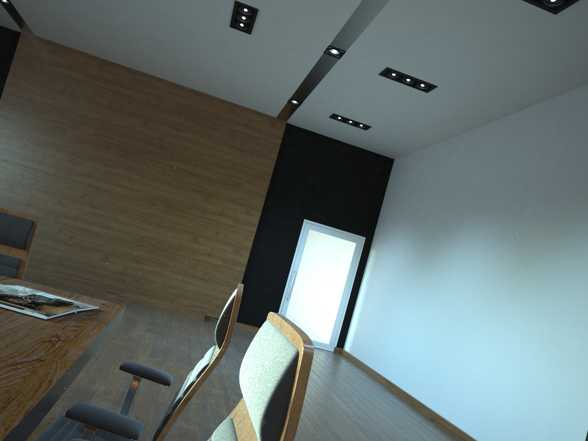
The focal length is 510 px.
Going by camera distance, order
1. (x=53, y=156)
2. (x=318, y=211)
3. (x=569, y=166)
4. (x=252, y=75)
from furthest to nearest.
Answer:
1. (x=318, y=211)
2. (x=53, y=156)
3. (x=252, y=75)
4. (x=569, y=166)

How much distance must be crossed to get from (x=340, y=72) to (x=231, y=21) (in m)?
1.43

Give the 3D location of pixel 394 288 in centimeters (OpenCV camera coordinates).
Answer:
(155, 69, 784)

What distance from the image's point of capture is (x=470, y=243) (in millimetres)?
6122

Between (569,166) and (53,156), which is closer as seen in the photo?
(569,166)

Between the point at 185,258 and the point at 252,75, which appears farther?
the point at 185,258

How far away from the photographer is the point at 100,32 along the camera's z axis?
712cm

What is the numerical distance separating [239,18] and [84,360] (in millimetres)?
4806

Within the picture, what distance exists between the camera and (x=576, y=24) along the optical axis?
4.05 meters

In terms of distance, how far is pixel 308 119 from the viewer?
8.45 metres

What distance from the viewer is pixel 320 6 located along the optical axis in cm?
484

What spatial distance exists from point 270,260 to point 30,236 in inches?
238

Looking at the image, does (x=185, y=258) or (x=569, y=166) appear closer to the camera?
(x=569, y=166)

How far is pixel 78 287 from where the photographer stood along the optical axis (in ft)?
26.8

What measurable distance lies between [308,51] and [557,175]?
3.02m

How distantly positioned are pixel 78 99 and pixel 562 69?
6.92m

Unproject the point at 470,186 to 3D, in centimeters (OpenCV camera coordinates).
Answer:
(225, -73, 650)

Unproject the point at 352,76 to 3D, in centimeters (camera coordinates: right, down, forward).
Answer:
(72, -206, 623)

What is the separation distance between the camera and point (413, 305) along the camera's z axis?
708 centimetres

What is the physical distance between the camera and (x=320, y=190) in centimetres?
914

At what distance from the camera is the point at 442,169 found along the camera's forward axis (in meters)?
7.40

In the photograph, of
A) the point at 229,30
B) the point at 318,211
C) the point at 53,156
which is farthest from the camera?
the point at 318,211

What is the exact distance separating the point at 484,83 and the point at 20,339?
17.3 feet
